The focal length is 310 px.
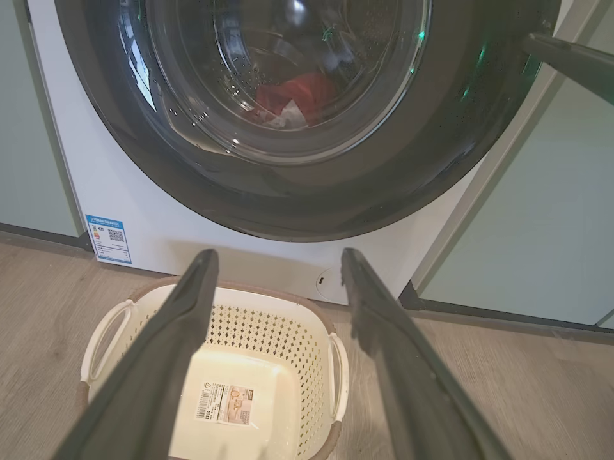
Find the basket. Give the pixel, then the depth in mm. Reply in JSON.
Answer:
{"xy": [214, 383], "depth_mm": 496}

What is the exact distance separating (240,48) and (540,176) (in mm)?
439

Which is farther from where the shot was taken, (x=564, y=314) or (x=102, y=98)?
(x=564, y=314)

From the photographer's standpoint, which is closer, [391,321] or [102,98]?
[391,321]

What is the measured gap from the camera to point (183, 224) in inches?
20.73

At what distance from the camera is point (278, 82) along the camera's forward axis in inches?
15.59

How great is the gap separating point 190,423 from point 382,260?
0.390m

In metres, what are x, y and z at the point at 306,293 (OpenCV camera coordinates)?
(-0.003, 0.126, 0.632)

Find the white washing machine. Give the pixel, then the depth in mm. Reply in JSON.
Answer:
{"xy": [105, 186], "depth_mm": 483}

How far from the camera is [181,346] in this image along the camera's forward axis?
0.248 feet

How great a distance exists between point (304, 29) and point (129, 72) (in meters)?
0.218

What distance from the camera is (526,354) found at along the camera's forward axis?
0.694 meters

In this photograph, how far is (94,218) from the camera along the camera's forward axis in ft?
1.744

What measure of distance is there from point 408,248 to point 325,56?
1.069ft

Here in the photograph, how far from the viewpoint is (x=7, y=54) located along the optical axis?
361mm

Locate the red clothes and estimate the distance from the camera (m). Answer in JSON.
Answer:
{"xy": [291, 101], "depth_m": 0.407}

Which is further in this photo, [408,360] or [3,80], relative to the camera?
[3,80]

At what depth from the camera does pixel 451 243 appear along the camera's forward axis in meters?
0.539

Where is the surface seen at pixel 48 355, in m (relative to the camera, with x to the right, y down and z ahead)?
(-0.416, 0.204, 0.477)

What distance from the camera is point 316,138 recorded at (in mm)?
413
